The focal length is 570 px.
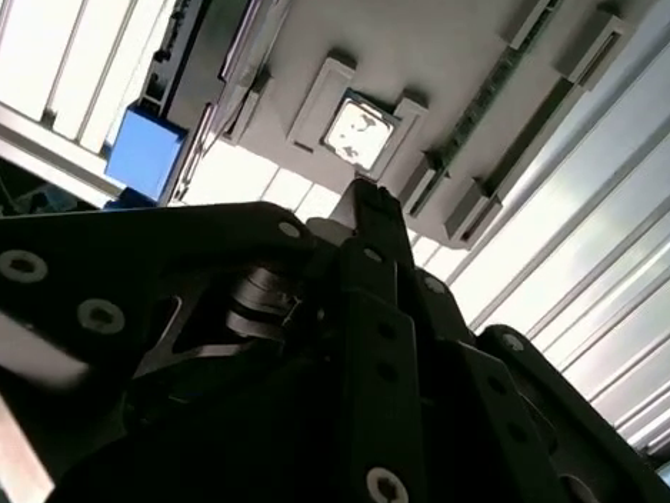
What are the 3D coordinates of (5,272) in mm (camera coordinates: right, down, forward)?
(-45, 3, 75)

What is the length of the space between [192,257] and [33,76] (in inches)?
11.92

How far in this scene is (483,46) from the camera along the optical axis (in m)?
0.310

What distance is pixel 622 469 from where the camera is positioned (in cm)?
9.8

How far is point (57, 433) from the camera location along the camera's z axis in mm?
72

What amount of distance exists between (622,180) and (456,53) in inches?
5.37

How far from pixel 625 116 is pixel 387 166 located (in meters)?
0.141

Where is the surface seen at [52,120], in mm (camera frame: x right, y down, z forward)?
(-178, -82, 348)

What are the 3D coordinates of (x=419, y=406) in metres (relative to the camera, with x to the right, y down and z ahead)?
(0.012, 0.023, 0.083)

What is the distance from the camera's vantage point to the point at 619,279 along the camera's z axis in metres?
0.391

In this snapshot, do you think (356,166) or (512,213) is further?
(512,213)

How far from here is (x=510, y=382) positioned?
99mm

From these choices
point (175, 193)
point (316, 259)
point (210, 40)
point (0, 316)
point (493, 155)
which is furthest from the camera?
point (493, 155)

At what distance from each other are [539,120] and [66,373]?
0.309 meters

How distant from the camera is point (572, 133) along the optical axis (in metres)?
0.341

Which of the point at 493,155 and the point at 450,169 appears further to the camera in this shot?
the point at 493,155

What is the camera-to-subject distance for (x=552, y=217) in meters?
0.370

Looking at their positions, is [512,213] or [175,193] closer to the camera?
[175,193]

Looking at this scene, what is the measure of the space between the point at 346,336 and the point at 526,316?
348mm

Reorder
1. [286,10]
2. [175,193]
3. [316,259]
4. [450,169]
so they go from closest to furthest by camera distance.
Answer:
[316,259] → [175,193] → [286,10] → [450,169]

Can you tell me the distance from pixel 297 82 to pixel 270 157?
0.049 metres

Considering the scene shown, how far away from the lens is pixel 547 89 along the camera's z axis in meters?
0.321

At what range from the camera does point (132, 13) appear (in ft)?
1.030
